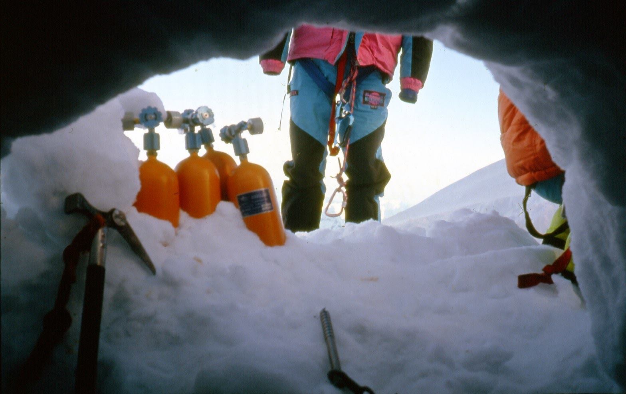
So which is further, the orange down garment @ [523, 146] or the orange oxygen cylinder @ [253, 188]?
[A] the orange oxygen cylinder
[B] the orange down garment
B

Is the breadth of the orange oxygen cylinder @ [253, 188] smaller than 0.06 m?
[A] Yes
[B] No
B

